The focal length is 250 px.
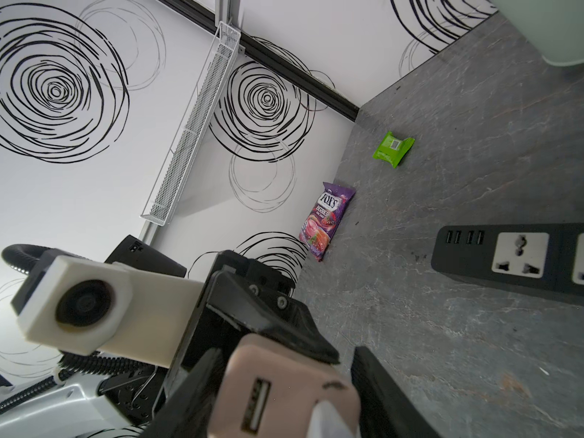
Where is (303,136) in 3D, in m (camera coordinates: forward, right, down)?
(0.715, 0.034, -0.224)

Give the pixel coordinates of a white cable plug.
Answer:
(327, 417)

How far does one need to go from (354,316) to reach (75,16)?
0.846 m

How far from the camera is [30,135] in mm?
532

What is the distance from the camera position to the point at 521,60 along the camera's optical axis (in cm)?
29.4

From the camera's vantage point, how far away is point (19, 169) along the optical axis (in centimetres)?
52.7

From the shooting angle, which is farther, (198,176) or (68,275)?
(198,176)

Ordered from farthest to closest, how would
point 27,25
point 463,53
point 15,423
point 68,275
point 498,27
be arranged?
point 27,25, point 463,53, point 498,27, point 15,423, point 68,275

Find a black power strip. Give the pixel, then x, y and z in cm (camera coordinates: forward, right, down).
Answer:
(552, 261), at (18.0, 18.9, 2.9)

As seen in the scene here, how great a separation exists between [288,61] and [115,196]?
21.64 inches

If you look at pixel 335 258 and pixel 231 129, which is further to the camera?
pixel 231 129

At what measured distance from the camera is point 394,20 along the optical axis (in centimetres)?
46.1

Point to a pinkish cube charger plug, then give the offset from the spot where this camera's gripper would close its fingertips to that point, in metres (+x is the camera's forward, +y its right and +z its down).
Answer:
(287, 387), offset (-0.026, -0.001, -0.006)

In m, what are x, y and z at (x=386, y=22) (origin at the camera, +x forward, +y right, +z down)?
(0.470, 0.182, -0.351)

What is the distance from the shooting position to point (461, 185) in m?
0.306

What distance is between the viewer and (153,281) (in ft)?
0.472

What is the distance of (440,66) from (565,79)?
22.0 centimetres

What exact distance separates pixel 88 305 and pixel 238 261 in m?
0.083

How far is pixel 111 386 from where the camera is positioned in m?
0.217

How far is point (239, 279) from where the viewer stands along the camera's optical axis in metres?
0.142
